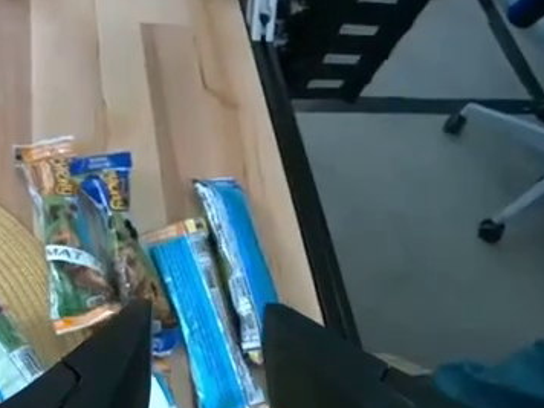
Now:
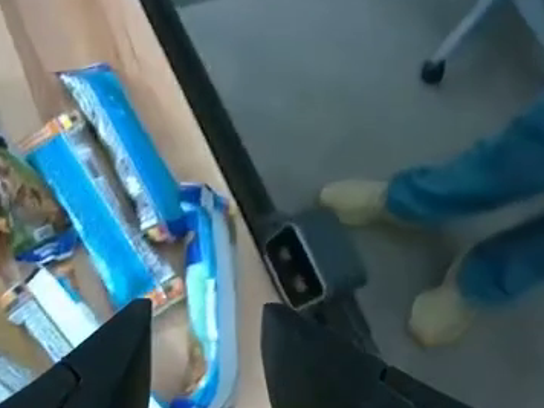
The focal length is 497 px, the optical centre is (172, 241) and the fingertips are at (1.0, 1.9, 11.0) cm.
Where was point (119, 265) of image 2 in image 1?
[216, 377]
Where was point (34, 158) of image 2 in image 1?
[156, 253]
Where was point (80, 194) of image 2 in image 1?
[192, 299]
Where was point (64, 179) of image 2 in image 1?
[181, 281]
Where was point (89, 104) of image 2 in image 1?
[217, 217]
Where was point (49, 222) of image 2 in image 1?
[159, 319]
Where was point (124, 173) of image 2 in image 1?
[236, 290]
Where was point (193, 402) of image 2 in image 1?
out of view
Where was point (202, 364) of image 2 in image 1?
out of view
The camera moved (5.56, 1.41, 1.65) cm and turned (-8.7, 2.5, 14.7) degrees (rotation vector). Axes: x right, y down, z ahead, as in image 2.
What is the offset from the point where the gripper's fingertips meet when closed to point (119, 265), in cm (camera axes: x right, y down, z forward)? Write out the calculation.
In image 1: (216, 377)
Lens distortion: small
Without the rotation = (216, 377) rotated by (8.7, -2.5, -14.7) degrees = (216, 287)
Parallax in x = 216 - 119 = 97 px
Pixels from centre = 216 - 172 = 44 px
Depth = (focal length * move right - pixels from centre * move ahead) / parallax = (497 * 5.56 - 44 * 1.65) / 97 = (2763.32 - 72.6) / 97 = 2690.72 / 97 = 27.7 cm
Right of the camera = (x - centre x) * depth / focal length = (119 - 172) * 27.7 / 497 = -3.0 cm
Down from the camera = (y - centre y) * depth / focal length = (265 - 241) * 27.7 / 497 = 1.3 cm
From the fingertips = (right, down, depth) - fingertips = (-3.0, 1.3, 27.7) - (1.0, 1.9, 11.0) = (-4.0, -0.6, 16.7) cm
Between the fingers? no
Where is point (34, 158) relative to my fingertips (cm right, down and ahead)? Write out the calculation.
In image 1: (156, 253)
Lens distortion: small
Without the rotation = (156, 253) rotated by (8.7, -2.5, -14.7) degrees = (128, 184)
Parallax in x = 128 - 34 = 94 px
Pixels from centre = 128 - 172 = -44 px
Depth = (focal length * move right - pixels from centre * move ahead) / parallax = (497 * 5.56 - (-44) * 1.65) / 94 = (2763.32 - (-72.6)) / 94 = 2835.92 / 94 = 30.2 cm
Right of the camera = (x - centre x) * depth / focal length = (34 - 172) * 30.2 / 497 = -8.4 cm
Down from the camera = (y - centre y) * depth / focal length = (158 - 241) * 30.2 / 497 = -5.0 cm
From the fingertips = (right, down, depth) - fingertips = (-8.4, -5.0, 30.2) - (1.0, 1.9, 11.0) = (-9.4, -6.9, 19.2) cm
Between the fingers? no
